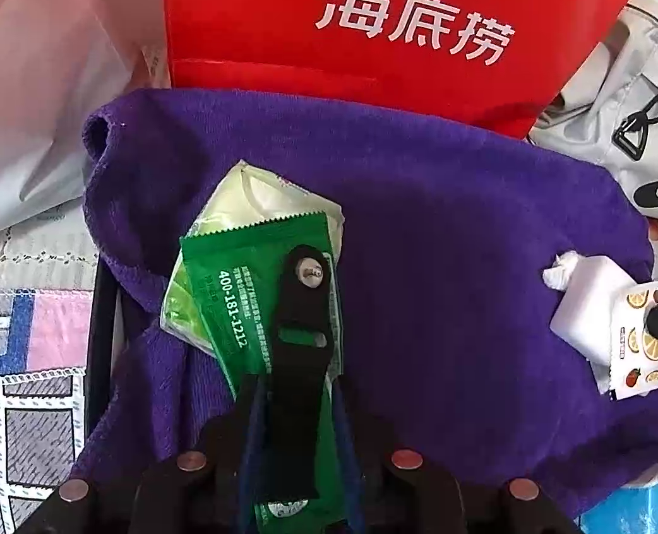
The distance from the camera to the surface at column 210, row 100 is 6.6 in.
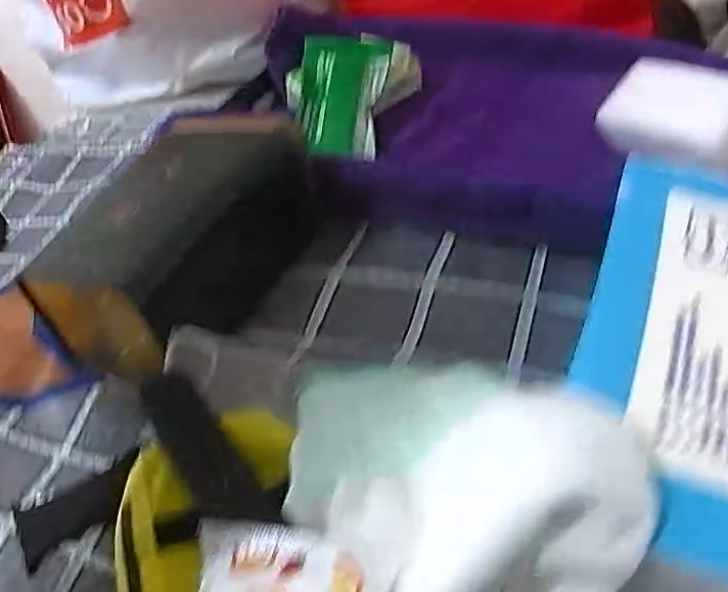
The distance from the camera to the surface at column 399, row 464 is 6.3 in.
